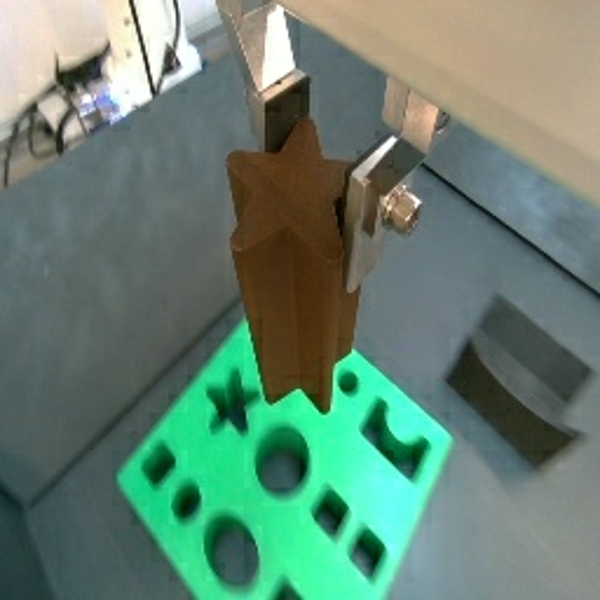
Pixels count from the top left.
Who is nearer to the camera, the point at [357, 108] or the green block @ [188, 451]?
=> the green block @ [188, 451]
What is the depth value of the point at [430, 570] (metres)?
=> 0.352 metres
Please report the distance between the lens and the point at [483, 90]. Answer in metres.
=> 0.064 metres
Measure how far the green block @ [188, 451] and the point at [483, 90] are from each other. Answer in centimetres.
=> 34.8 centimetres
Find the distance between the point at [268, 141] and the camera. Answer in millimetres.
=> 140 millimetres
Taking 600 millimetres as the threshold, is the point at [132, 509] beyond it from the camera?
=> no
